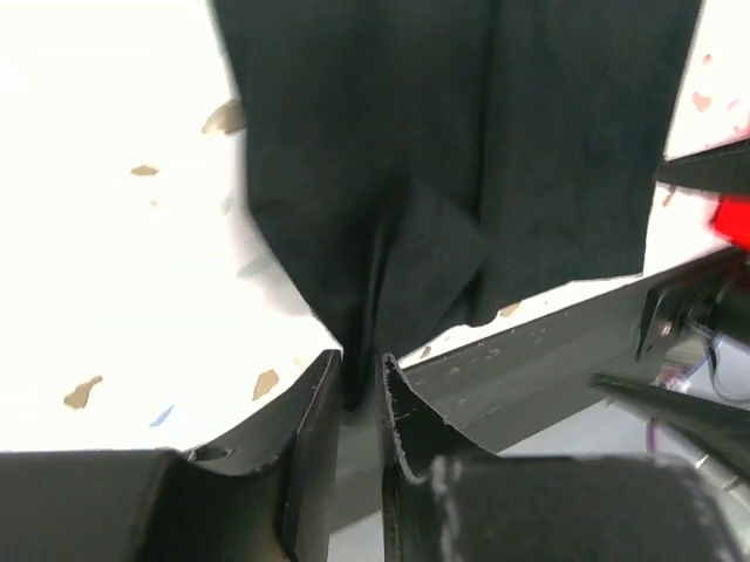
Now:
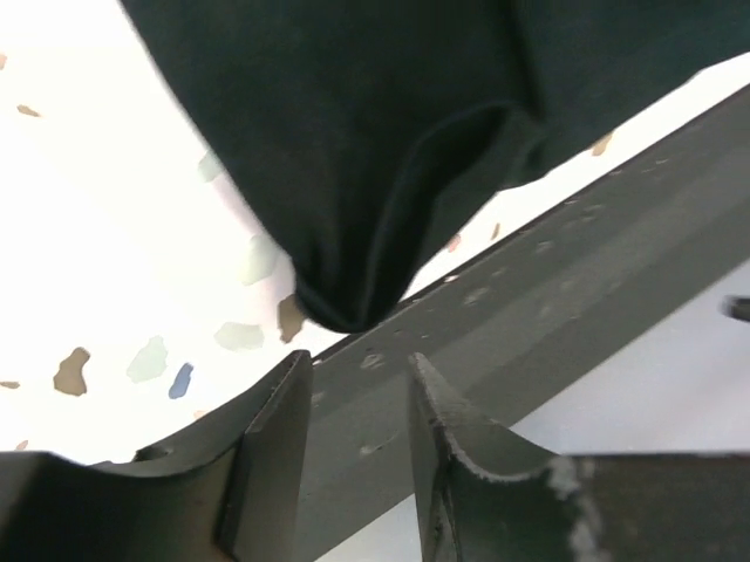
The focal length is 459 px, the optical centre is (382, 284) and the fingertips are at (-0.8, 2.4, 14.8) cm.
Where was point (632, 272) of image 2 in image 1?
[507, 401]
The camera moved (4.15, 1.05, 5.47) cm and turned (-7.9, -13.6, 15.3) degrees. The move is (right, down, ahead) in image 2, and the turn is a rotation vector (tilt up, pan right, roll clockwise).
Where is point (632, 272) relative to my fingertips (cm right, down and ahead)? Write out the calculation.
Match in image 1: (507, 401)
Lens distortion: small
With the camera's turn undone = (507, 401) rotated by (7.9, 13.6, -15.3) degrees = (651, 290)
Shift in x = 651 - 632 = 19 px
Pixels from centre = 651 - 382 = 269 px
Depth = (focal length · move right - pixels from centre · move ahead) / shift = (459 · 4.15 - 269 · 5.47) / 19 = (1904.85 - 1471.43) / 19 = 433.42 / 19 = 22.8 cm
Right of the camera = (x - centre x) · depth / focal length = (632 - 382) · 22.8 / 459 = 12.4 cm
Down from the camera = (y - centre y) · depth / focal length = (272 - 284) · 22.8 / 459 = -0.6 cm
From the fingertips = (right, down, depth) - fingertips = (12.4, -0.6, 22.8) - (-0.8, 2.4, 14.8) = (13.2, -3.0, 8.0) cm
Between the fingers? no
